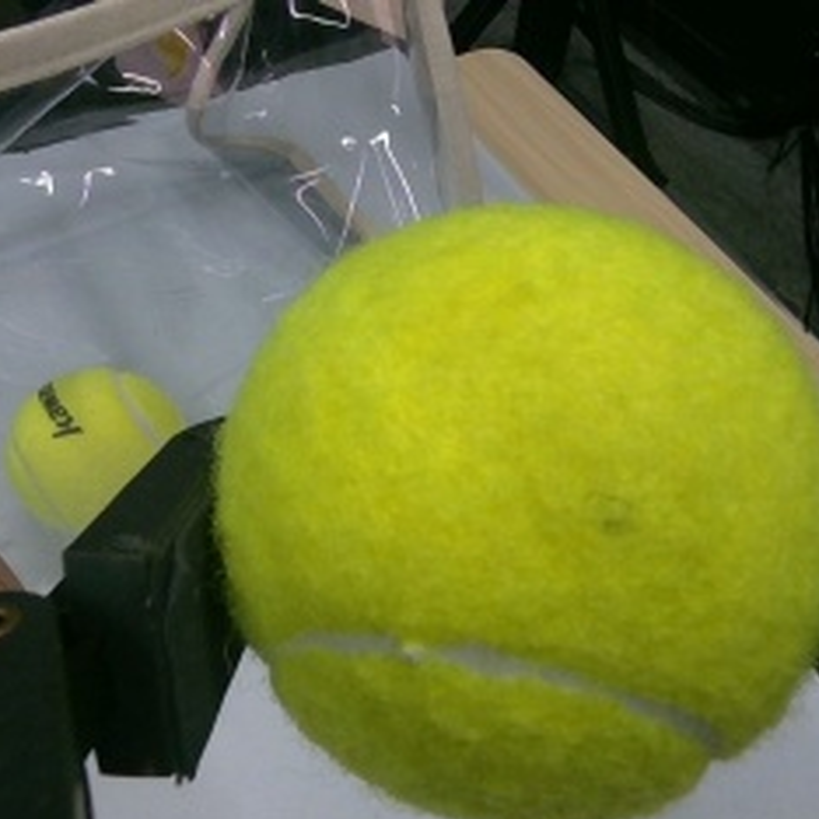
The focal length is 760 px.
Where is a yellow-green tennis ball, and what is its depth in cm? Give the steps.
Location: (96, 421)
Edges: (22, 498), (139, 377)
Apparent size = √((139 − 22)² + (498 − 377)²) = 168 px
Real size ≈ 6.1 cm
Depth = focal length × real size ÷ apparent size = 760 × 6.1 ÷ 168 = 27.6 cm
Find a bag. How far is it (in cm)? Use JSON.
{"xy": [33, 194], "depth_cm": 41.9}
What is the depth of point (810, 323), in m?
1.288
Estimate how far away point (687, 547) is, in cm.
6.1
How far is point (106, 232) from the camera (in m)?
0.412
